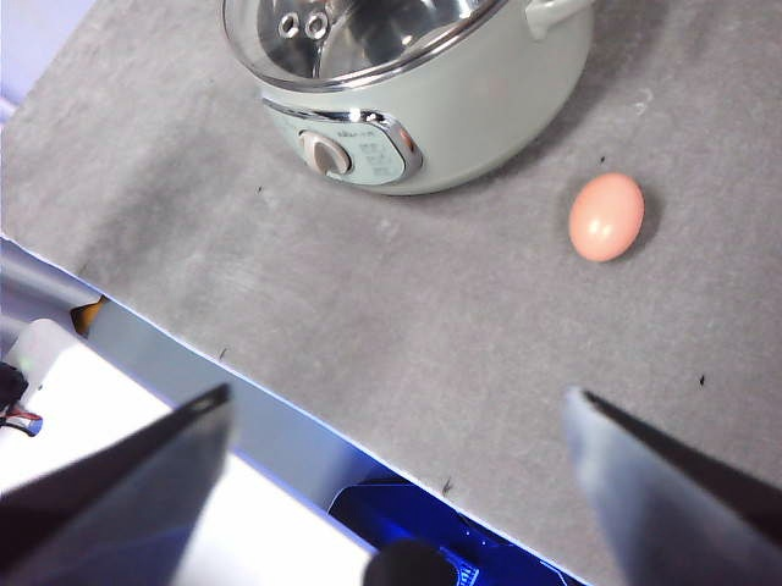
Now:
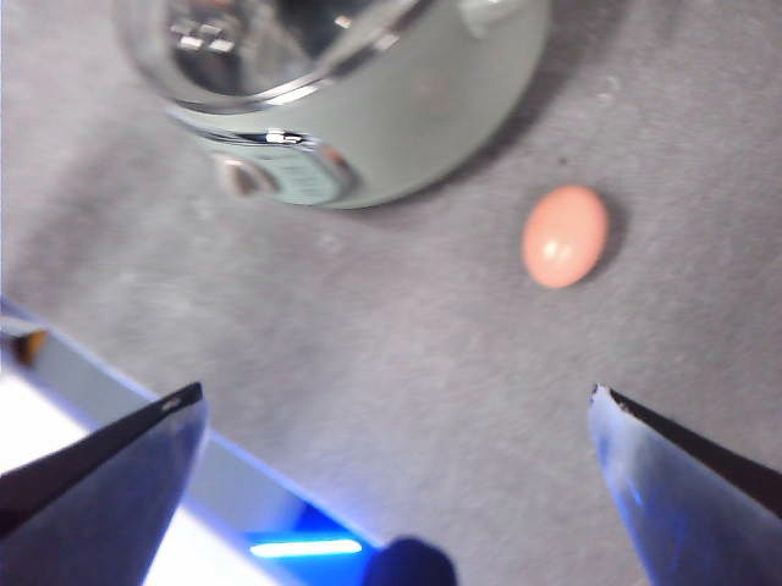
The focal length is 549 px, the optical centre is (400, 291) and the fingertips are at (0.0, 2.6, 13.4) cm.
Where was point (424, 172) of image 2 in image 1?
[480, 161]
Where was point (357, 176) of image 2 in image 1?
[423, 157]
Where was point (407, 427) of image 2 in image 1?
[457, 386]
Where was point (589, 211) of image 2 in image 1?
[628, 195]
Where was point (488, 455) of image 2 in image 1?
[534, 409]
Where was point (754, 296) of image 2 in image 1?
[777, 271]
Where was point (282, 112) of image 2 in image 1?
[363, 93]
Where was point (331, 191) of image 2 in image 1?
[399, 170]
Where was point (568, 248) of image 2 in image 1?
[609, 228]
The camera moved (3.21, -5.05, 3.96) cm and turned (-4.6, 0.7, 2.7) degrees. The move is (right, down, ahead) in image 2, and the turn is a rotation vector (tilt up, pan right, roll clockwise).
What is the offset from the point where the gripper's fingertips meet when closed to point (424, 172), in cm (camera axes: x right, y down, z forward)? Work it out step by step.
In image 1: (480, 161)
Lens distortion: small
With the camera's turn undone = (480, 161) rotated by (4.6, -0.7, -2.7) degrees = (468, 110)
Parallax in y = 110 - 172 = -62 px
Pixels from centre = 110 - 291 = -181 px
Depth = (focal length · move down - pixels from centre · move ahead) / parallax = (549 · (-5.05) - (-181) · 3.96) / (-62) = (-2772.45 - (-716.76)) / (-62) = -2055.69 / (-62) = 33.2 cm
Right of the camera = (x - centre x) · depth / focal length = (424 - 400) · 33.2 / 549 = 1.5 cm
Down from the camera = (y - centre y) · depth / focal length = (172 - 291) · 33.2 / 549 = -7.2 cm
Offset = (right, down, depth) - fingertips = (1.5, -7.2, 33.2) - (0.0, 2.6, 13.4) = (1.5, -9.8, 19.8) cm
Between the fingers? no
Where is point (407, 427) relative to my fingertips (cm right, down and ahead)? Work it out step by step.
In image 1: (457, 386)
Lens distortion: small
With the camera's turn undone = (457, 386) rotated by (4.6, -0.7, -2.7) degrees = (453, 338)
Parallax in y = 338 - 427 = -89 px
Pixels from centre = 338 - 291 = 47 px
Depth = (focal length · move down - pixels from centre · move ahead) / parallax = (549 · (-5.05) - 47 · 3.96) / (-89) = (-2772.45 - 186.12) / (-89) = -2958.57 / (-89) = 33.2 cm
Right of the camera = (x - centre x) · depth / focal length = (407 - 400) · 33.2 / 549 = 0.4 cm
Down from the camera = (y - centre y) · depth / focal length = (427 - 291) · 33.2 / 549 = 8.2 cm
Offset = (right, down, depth) - fingertips = (0.4, 8.2, 33.2) - (0.0, 2.6, 13.4) = (0.4, 5.6, 19.8) cm
Between the fingers? no
